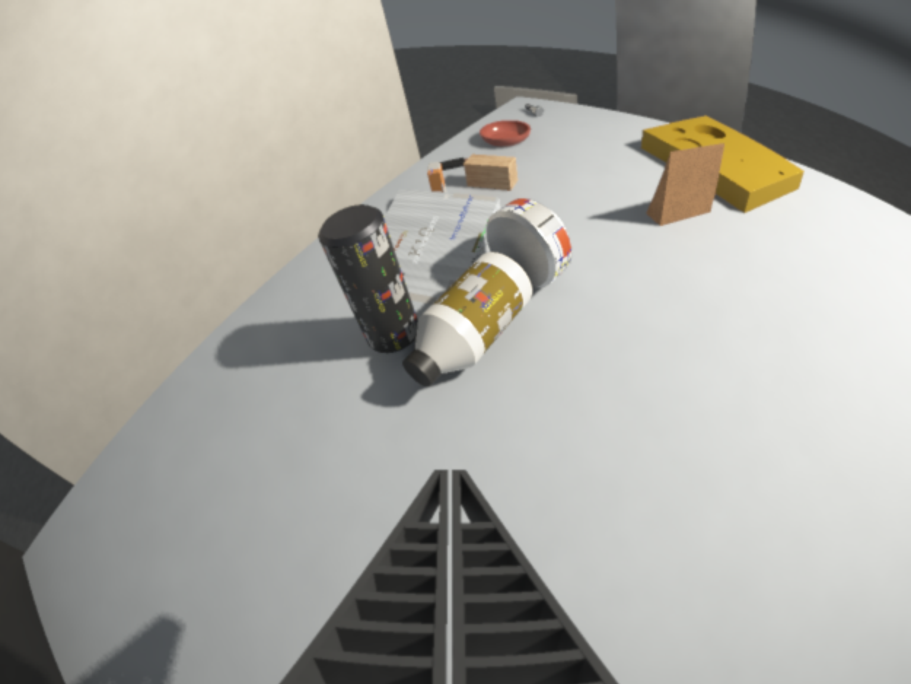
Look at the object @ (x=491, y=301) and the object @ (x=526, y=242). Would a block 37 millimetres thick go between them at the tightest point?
No
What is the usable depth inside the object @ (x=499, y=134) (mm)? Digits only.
17
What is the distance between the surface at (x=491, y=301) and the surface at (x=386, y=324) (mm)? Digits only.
92
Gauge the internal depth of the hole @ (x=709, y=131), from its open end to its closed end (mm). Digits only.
16
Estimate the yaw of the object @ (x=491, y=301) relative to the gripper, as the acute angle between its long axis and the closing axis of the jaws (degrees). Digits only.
51
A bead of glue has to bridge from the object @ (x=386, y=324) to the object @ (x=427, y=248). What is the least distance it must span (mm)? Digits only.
20
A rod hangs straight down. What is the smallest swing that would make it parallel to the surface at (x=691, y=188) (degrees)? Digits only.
0
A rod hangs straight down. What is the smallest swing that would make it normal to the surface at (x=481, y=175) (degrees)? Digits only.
90
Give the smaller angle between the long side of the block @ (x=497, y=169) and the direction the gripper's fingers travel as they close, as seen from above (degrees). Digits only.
25
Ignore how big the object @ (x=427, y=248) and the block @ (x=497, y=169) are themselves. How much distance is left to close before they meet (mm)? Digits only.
81
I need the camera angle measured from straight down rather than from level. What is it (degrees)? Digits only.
41
